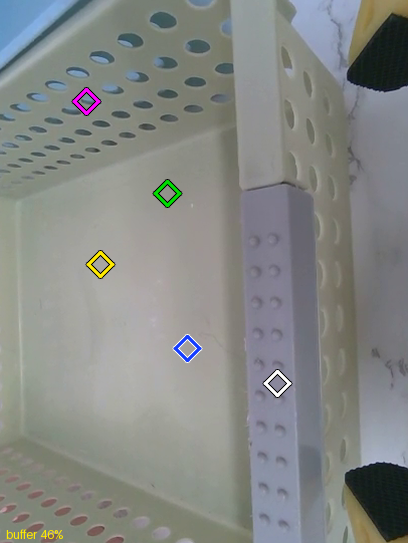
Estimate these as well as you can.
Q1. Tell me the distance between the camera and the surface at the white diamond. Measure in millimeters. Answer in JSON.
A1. {"answer_mm": 90}

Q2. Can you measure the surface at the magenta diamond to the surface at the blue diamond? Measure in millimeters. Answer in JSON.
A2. {"answer_mm": 124}

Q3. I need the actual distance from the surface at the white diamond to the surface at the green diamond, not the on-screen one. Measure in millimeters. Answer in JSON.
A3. {"answer_mm": 145}

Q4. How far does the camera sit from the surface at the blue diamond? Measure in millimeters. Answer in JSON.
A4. {"answer_mm": 202}

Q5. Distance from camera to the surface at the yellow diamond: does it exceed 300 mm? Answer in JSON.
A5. {"answer": false}

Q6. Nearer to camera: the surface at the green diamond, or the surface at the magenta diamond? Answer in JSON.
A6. {"answer": "surface at the magenta diamond"}

